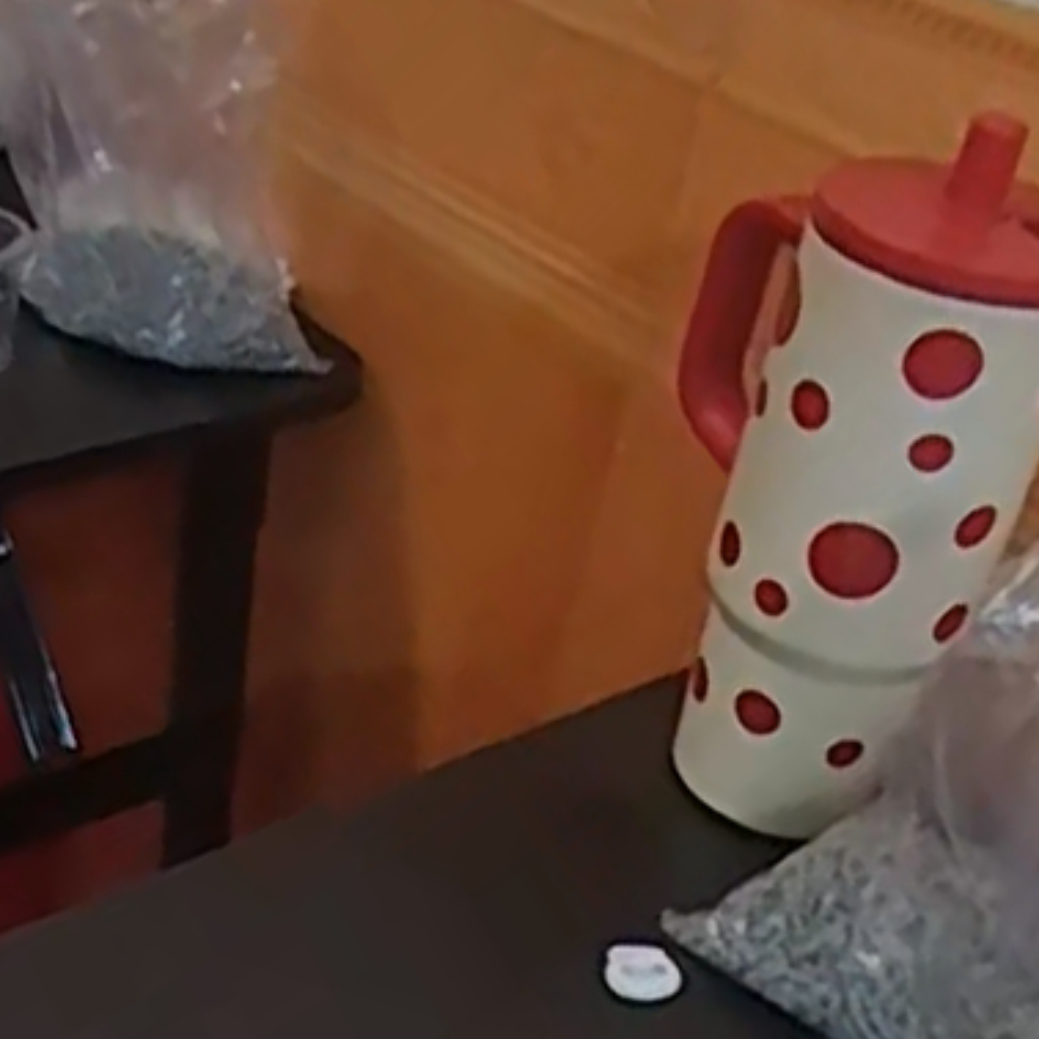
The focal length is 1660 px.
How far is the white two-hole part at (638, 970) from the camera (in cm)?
50.9
